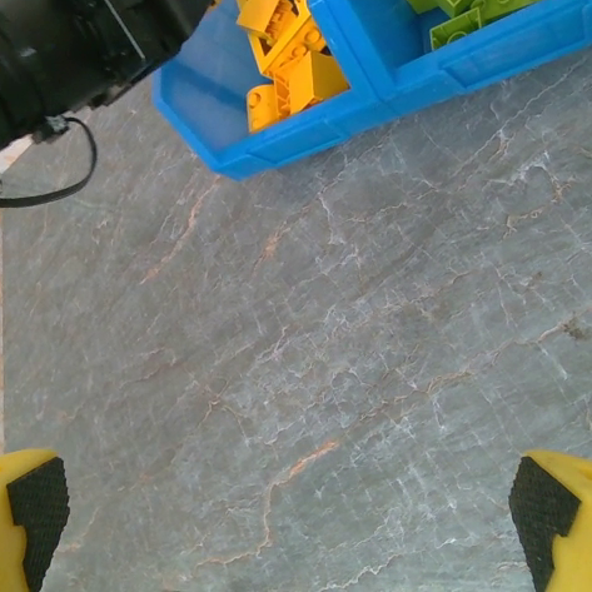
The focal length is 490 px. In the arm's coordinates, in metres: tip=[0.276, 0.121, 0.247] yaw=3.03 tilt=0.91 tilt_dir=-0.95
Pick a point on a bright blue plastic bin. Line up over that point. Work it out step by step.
Bright blue plastic bin: pixel (374, 34)
Where the gripper would land: (562, 405)
Offset right in the picture ≈ -0.060 m
Offset up in the picture ≈ 0.209 m
Picture right, in the arm's axes = (cos(yaw), sin(yaw)) = (cos(3.03), sin(3.03)) = (-0.994, 0.111)
Picture up, in the arm's axes = (-sin(yaw), cos(yaw)) = (-0.111, -0.994)
Move = offset right × picture right + offset up × picture up = -0.060 × (-0.994, 0.111) + 0.209 × (-0.111, -0.994) = (0.036, -0.214) m
New position = tip + move = (0.276, 0.121) + (0.036, -0.214) = (0.312, -0.093) m
Distance to move = √(0.036² + (-0.214)²) = 0.217 m
Lined up already (within 0.02 m)? 0.217 ≥ 0.02, so no
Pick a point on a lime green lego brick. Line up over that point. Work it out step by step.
Lime green lego brick: pixel (438, 31)
Where the gripper would land: (562, 405)
Offset right in the picture ≈ -0.043 m
Offset up in the picture ≈ 0.235 m
Picture right, in the arm's axes = (cos(yaw), sin(yaw)) = (cos(3.03), sin(3.03)) = (-0.994, 0.111)
Picture up, in the arm's axes = (-sin(yaw), cos(yaw)) = (-0.111, -0.994)
Move = offset right × picture right + offset up × picture up = -0.043 × (-0.994, 0.111) + 0.235 × (-0.111, -0.994) = (0.017, -0.238) m
New position = tip + move = (0.276, 0.121) + (0.017, -0.238) = (0.293, -0.117) m
Distance to move = √(0.017² + (-0.238)²) = 0.239 m
Lined up already (within 0.02 m)? 0.239 ≥ 0.02, so no
